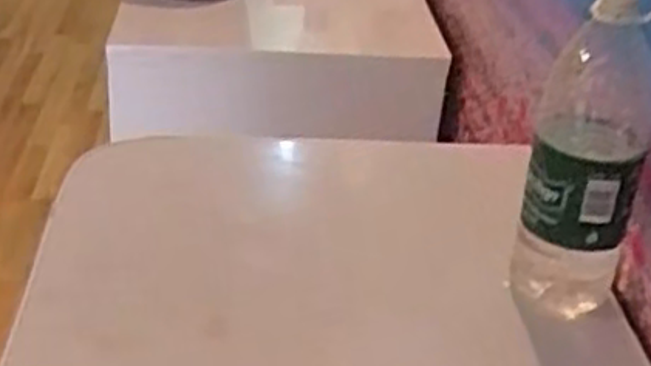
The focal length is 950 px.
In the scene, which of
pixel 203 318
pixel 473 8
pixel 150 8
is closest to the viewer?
pixel 203 318

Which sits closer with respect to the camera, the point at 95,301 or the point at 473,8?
the point at 95,301

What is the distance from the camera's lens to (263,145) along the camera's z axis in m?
1.042

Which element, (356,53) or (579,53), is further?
(356,53)

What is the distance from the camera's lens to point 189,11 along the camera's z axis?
1368 mm

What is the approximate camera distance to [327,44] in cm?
143.0

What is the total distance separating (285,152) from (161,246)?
0.218 meters

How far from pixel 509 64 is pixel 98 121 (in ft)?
3.268

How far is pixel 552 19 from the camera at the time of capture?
1067mm

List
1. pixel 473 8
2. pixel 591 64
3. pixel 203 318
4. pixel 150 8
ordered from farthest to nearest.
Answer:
pixel 150 8 > pixel 473 8 > pixel 203 318 > pixel 591 64

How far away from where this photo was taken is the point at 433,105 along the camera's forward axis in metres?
1.407

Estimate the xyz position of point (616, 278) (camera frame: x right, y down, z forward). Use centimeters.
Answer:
(25.2, 8.3, 84.4)

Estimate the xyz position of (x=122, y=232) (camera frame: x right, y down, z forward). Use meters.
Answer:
(-0.191, 0.047, 0.887)

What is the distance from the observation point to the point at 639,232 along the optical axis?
0.822m

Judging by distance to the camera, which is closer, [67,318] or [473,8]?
[67,318]

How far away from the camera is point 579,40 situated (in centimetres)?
74.5

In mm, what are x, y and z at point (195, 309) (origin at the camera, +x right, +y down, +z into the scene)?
(-114, 111, 833)

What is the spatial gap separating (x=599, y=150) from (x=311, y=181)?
325mm

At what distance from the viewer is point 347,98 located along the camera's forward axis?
1.386 meters

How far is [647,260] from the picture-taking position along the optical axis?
32.09 inches

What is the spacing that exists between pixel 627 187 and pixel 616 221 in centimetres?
3.2

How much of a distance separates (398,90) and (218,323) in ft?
2.113

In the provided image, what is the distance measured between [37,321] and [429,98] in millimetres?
753
